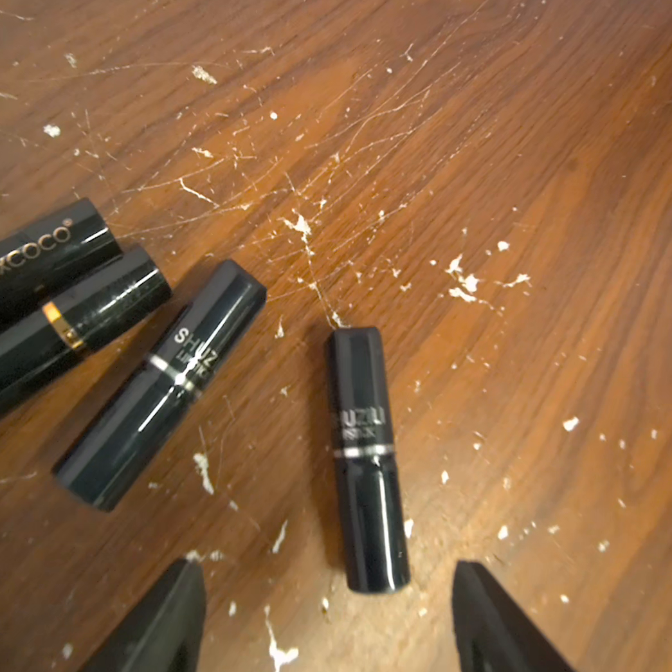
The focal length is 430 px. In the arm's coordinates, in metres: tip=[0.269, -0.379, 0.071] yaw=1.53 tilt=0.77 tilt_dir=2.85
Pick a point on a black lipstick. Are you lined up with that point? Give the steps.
Black lipstick: pixel (131, 428)
Where the gripper would land, going straight down: (287, 532)
Gap right in the picture ≈ -0.048 m
Gap up in the picture ≈ 0.030 m
Picture right, in the arm's axes = (cos(yaw), sin(yaw)) = (cos(1.53), sin(1.53)) = (0.041, 0.999)
Picture up, in the arm's axes = (-sin(yaw), cos(yaw)) = (-0.999, 0.041)
Move = gap right · picture right + gap up · picture up = -0.048 · (0.041, 0.999) + 0.030 · (-0.999, 0.041) = (-0.032, -0.047) m
Goal = tip + move = (0.269, -0.379) + (-0.032, -0.047) = (0.237, -0.426) m
Distance to move = √((-0.032)² + (-0.047)²) = 0.057 m
Lined up (within 0.02 m)? 0.057 ≥ 0.02, so no
